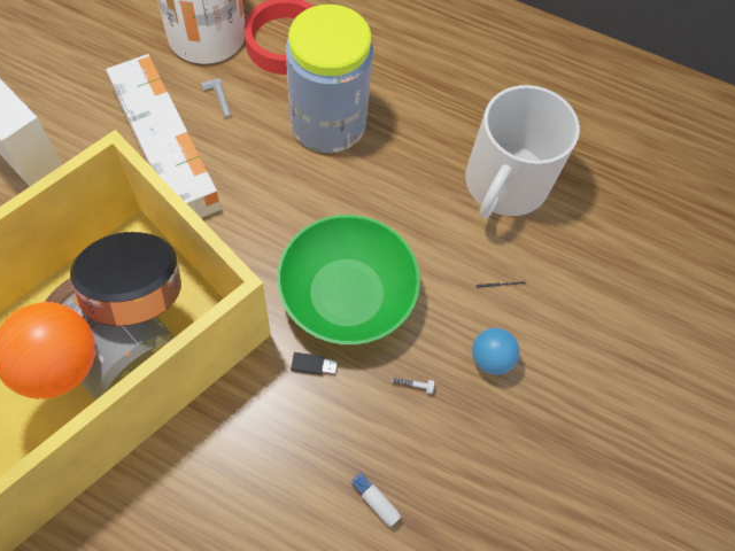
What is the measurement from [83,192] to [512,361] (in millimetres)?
414

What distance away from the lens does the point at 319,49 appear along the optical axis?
67.8cm

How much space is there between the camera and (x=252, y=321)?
0.643m

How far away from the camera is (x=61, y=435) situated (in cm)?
53.5

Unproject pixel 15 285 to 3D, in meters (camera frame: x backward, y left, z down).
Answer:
(-0.683, 0.329, 0.009)

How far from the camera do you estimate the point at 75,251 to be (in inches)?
28.20

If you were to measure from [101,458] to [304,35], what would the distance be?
1.357 ft

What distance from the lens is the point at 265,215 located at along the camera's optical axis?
759 mm

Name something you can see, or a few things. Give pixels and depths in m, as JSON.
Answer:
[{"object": "hex key", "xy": [219, 95], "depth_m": 0.809}, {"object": "jar", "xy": [329, 77], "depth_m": 0.686}, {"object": "can", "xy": [126, 278], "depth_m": 0.580}, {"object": "bowl", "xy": [348, 279], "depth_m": 0.730}]

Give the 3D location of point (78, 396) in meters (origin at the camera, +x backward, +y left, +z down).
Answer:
(-0.665, 0.262, 0.110)

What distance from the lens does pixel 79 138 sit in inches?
30.89

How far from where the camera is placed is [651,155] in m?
0.819

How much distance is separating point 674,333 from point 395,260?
0.908 feet

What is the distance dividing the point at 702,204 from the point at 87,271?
61.2 centimetres

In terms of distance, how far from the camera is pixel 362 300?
0.722 m

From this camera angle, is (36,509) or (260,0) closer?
(36,509)
